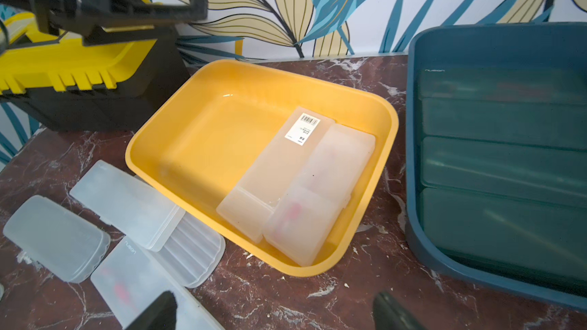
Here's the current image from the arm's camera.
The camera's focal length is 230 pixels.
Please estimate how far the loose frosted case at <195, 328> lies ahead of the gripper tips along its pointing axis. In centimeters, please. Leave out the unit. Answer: 9.5
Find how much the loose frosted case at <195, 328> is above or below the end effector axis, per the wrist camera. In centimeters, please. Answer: 17.5 down
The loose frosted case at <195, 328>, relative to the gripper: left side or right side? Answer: left
